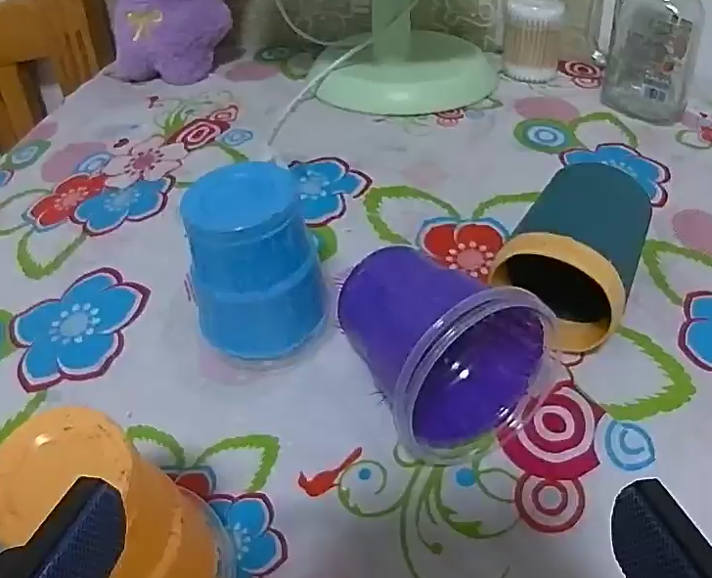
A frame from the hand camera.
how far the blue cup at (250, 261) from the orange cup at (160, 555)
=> 12.9 cm
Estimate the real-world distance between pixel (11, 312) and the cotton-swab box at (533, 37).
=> 48.2 cm
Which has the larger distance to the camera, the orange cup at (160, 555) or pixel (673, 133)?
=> pixel (673, 133)
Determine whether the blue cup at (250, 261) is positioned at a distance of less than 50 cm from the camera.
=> yes
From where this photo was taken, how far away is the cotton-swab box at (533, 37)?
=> 50.5 cm
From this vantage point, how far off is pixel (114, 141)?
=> 48.9 cm
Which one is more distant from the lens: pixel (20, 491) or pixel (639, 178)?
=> pixel (639, 178)
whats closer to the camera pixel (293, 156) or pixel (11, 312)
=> pixel (11, 312)
